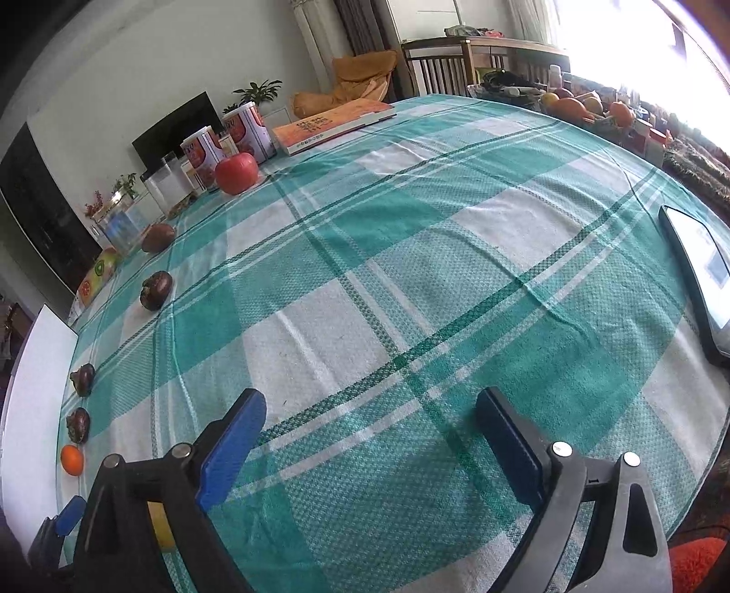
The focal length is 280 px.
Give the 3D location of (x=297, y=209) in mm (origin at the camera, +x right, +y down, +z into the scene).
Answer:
(-72, -105, 262)

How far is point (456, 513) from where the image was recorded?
0.087 meters

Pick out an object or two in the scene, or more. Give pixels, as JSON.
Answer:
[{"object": "tablet", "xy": [698, 274]}]

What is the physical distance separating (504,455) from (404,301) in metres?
0.100

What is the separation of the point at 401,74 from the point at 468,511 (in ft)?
8.397

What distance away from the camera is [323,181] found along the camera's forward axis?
286 mm

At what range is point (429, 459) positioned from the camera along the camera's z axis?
10.4cm

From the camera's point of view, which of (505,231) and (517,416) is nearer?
(517,416)

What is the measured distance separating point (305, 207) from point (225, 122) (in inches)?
12.03

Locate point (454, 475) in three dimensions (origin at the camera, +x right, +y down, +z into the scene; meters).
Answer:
(0.034, 0.066, 0.097)

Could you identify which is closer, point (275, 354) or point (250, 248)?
point (275, 354)

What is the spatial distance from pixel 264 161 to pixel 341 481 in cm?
50.1

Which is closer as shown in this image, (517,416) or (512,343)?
(517,416)

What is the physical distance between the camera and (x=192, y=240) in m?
0.308

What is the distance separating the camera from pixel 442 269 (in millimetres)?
165

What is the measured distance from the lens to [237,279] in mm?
217

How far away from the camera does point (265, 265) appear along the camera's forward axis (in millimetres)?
218

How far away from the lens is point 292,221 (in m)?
0.249
